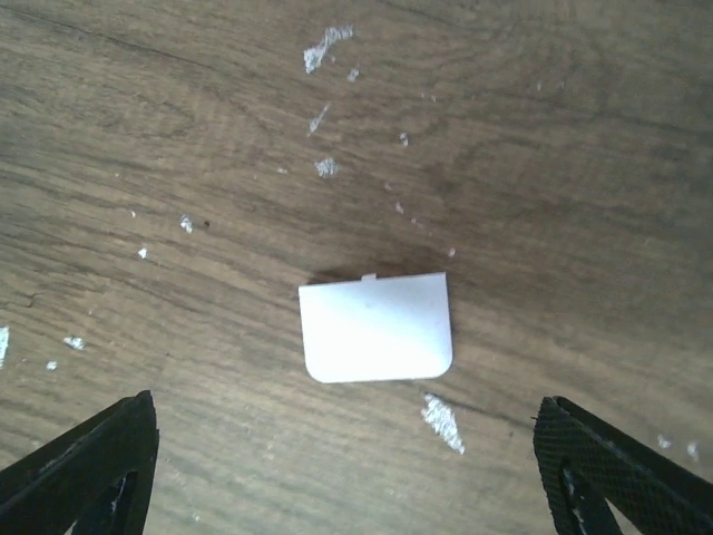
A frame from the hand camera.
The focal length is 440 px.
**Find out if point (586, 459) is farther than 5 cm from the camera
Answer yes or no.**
yes

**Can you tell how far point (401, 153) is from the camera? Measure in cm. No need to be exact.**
I'd estimate 16 cm.

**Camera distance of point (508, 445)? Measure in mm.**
Roughly 155 mm from the viewpoint.

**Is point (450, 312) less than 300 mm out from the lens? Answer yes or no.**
yes

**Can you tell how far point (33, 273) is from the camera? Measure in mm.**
195 mm from the camera.

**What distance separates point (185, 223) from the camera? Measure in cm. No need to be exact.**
Point (185, 223) sits about 18 cm away.

